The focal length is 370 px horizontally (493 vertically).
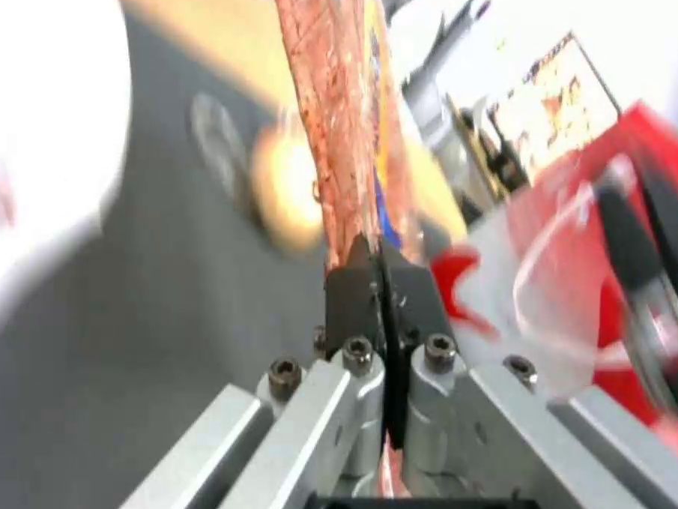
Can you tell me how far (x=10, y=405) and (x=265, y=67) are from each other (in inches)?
17.41

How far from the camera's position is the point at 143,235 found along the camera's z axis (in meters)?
0.246

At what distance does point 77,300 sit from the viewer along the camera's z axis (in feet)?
0.646

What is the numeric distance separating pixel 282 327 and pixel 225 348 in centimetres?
5.9

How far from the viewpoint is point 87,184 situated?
14.4 cm

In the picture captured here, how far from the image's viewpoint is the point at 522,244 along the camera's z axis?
410 millimetres

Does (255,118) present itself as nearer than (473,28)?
Yes

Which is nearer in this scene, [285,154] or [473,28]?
[285,154]

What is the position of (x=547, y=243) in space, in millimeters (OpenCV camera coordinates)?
(220, -9, 382)

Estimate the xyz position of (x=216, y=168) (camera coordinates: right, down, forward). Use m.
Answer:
(-0.113, -0.059, 0.334)

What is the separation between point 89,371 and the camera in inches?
7.28

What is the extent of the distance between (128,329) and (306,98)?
0.151m

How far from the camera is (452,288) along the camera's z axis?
0.491m

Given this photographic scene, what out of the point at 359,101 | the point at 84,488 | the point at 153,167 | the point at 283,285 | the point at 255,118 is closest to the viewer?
the point at 359,101

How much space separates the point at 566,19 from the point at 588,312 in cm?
346.2

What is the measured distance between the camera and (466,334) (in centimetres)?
44.9

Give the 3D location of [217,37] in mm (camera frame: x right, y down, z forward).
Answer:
(-154, -207, 462)

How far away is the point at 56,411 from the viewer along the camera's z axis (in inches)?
6.60

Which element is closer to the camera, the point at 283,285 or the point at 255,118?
the point at 283,285

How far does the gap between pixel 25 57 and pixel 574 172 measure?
46.2 cm

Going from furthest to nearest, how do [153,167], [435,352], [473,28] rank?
[473,28] > [153,167] > [435,352]

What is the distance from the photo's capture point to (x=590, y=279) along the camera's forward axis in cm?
33.7

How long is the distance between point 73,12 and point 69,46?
1.2cm
